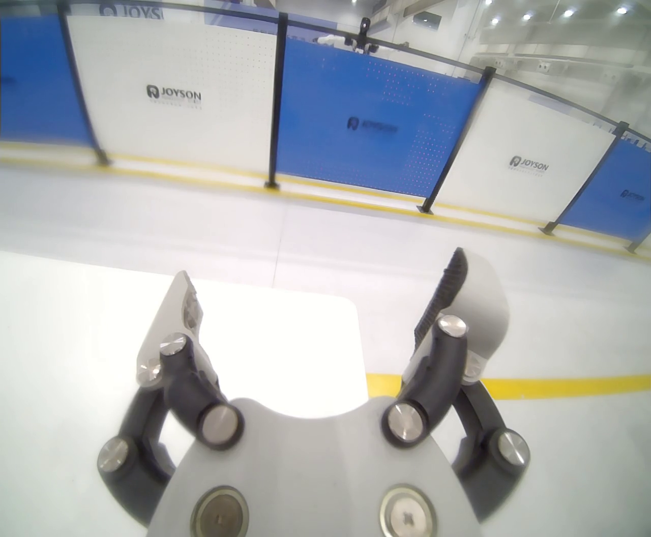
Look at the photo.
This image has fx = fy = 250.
Estimate the real-world distance between point x=507, y=234 and point x=269, y=198.
(A) 2.2 meters (B) 6.1 meters (C) 4.3 meters (D) 3.0 meters
A
Determine whether point x=125, y=70 is located at a distance greater than 0.8 meters from the camera.
(A) No (B) Yes
B
Find the distance between point x=323, y=14 and the camera.
(A) 1.5 meters (B) 3.1 meters (C) 0.7 meters (D) 0.4 meters
A
